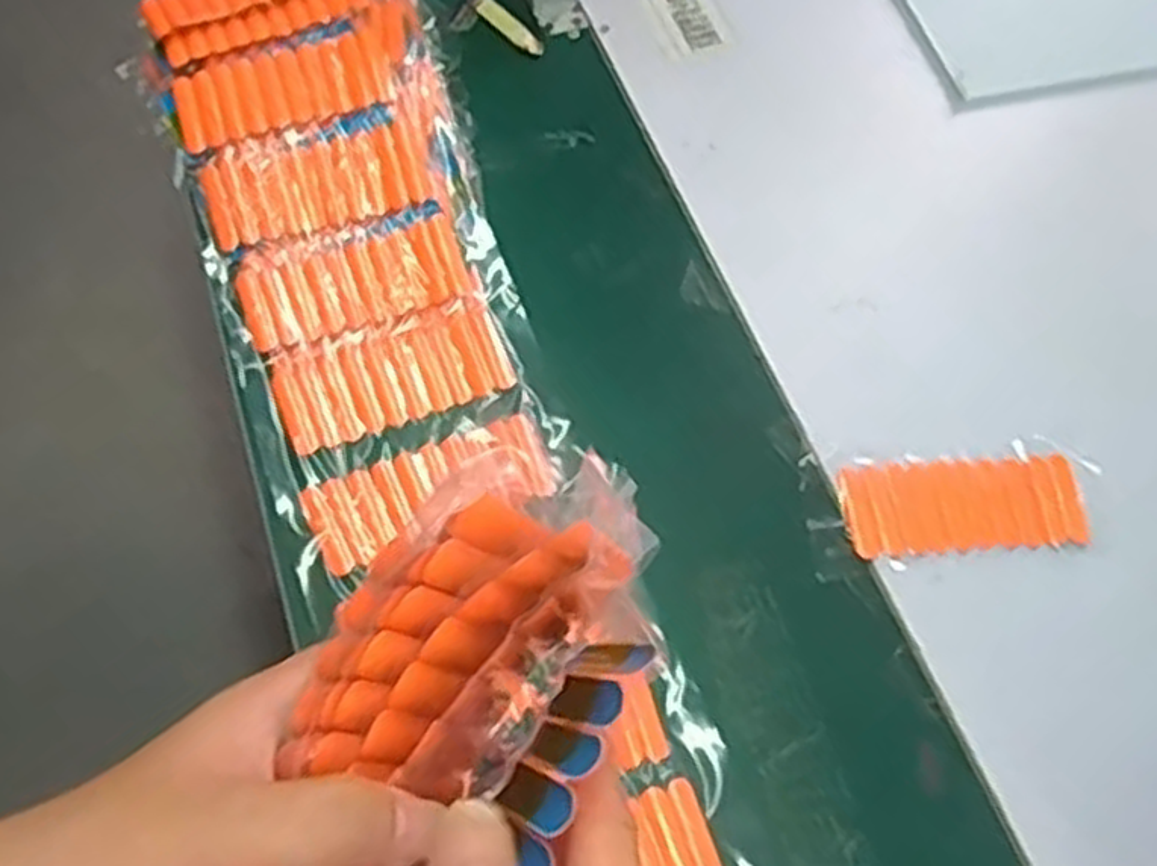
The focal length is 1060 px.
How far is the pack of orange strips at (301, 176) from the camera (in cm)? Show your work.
Endpoints: (206, 207), (428, 156)
Actual size ≈ 16.3 cm
Size in the image = √((428 − 206)² + (207 − 156)²) = 228 px
Depth = focal length × actual size / size in the image = 1060 × 16.3 / 228 = 75.8 cm
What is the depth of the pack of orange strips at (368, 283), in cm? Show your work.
Endpoints: (241, 311), (461, 248)
Actual size ≈ 16.1 cm
Size in the image = √((461 − 241)² + (311 − 248)²) = 229 px
Depth = focal length × actual size / size in the image = 1060 × 16.1 / 229 = 74.5 cm
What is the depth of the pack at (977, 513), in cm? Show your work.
Endpoints: (841, 513), (1081, 497)
Actual size ≈ 15.8 cm
Size in the image = √((1081 − 841)² + (513 − 497)²) = 241 px
Depth = focal length × actual size / size in the image = 1060 × 15.8 / 241 = 69.5 cm
